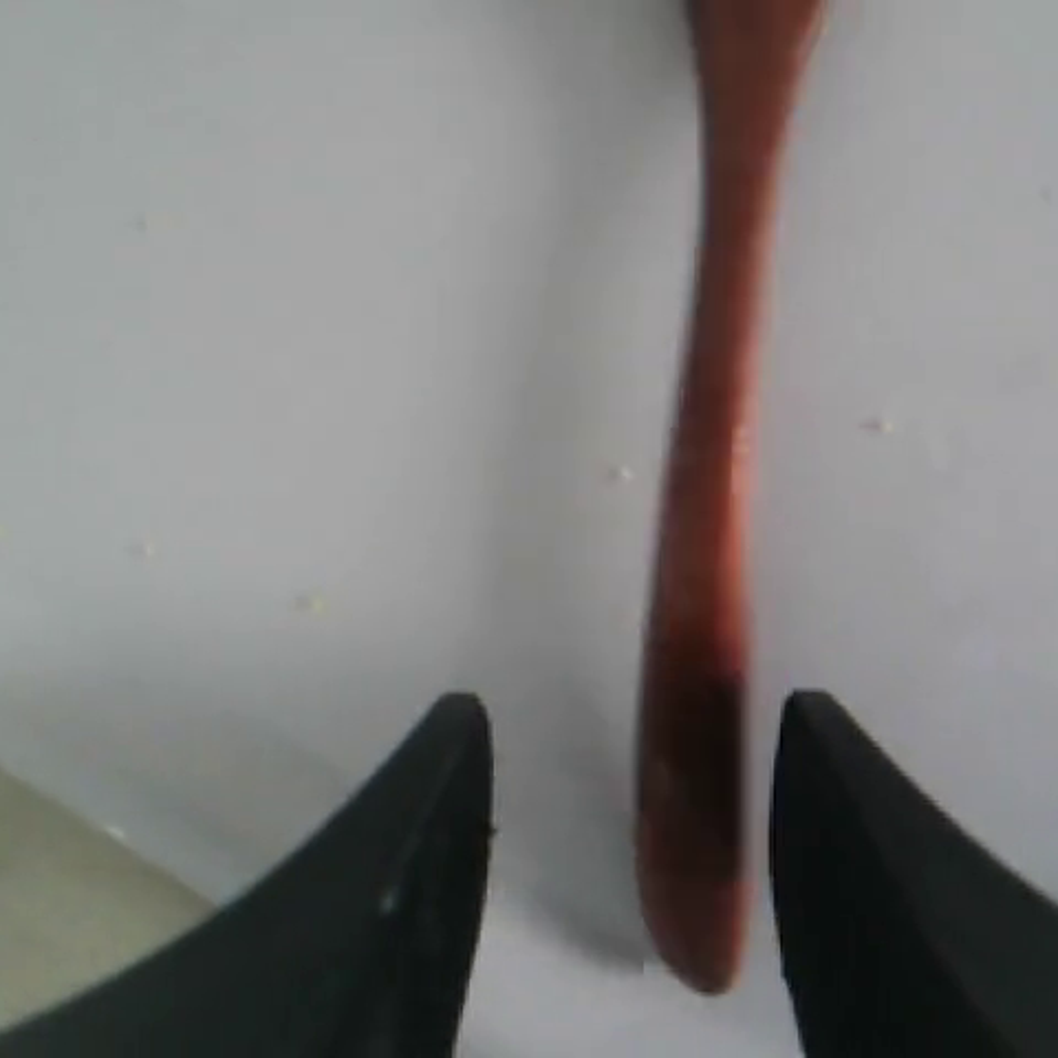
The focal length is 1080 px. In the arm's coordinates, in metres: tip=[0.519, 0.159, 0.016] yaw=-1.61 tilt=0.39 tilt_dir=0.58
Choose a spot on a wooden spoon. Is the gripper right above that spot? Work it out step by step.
Wooden spoon: at (748, 42)
Going straight down, the gripper lands at: (652, 747)
Error right in the picture: about 0.008 m
Error up in the picture: about 0.085 m
Picture right, in the arm's axes = (cos(yaw), sin(yaw)) = (cos(-1.61), sin(-1.61)) = (-0.039, -0.999)
Picture up, in the arm's axes = (-sin(yaw), cos(yaw)) = (0.999, -0.039)
Move = error right * picture right + error up * picture up = 0.008 * (-0.039, -0.999) + 0.085 * (0.999, -0.039) = (0.085, -0.011) m
Target = tip + move = (0.519, 0.159) + (0.085, -0.011) = (0.604, 0.148) m
Distance to move = sqrt(0.085^2 + (-0.011)^2) = 0.086 m
Lined up (within 0.02 m)? 0.086 >= 0.02, so no
